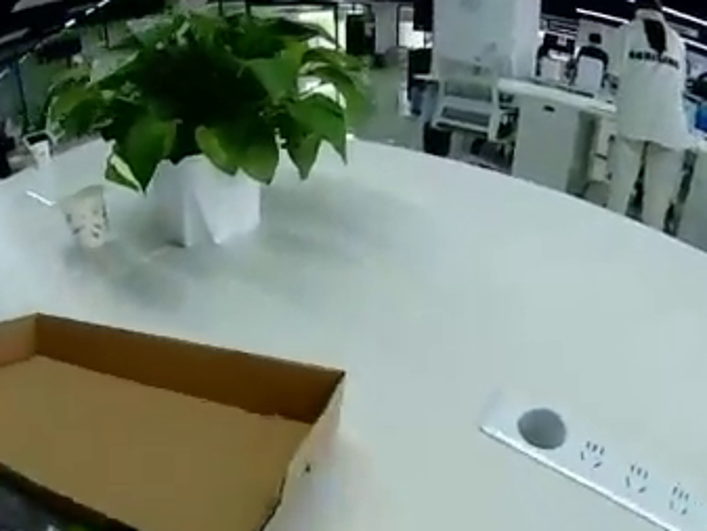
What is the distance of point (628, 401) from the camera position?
1.044 ft

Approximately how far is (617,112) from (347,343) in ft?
8.188

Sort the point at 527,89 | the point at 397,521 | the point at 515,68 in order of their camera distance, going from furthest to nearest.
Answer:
the point at 515,68 > the point at 527,89 > the point at 397,521

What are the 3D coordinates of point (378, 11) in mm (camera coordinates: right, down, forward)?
(373, -3492, 5315)

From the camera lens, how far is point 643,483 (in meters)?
0.246

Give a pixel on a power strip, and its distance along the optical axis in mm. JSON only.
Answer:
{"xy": [634, 485], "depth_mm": 245}

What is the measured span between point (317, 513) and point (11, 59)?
22.162 ft

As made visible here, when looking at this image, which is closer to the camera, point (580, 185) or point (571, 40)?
point (580, 185)

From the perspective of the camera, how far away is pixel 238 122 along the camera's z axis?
44.8 cm

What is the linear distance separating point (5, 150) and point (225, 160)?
7.968 ft

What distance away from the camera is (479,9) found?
454.1cm

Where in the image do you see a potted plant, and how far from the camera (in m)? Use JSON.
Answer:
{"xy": [204, 97], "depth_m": 0.438}

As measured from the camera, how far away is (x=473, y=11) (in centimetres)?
459.2

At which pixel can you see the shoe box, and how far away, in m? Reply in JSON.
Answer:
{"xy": [89, 464], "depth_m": 0.187}

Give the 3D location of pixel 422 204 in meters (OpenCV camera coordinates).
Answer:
(0.107, -0.096, 0.678)

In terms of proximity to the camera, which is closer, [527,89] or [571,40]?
[527,89]

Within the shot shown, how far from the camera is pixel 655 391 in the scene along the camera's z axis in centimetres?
32.9

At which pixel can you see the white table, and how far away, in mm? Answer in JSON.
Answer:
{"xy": [561, 338], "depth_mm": 394}

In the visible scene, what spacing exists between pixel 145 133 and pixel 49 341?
0.692 feet

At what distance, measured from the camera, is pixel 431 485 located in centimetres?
25.6

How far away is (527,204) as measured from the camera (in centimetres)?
70.9
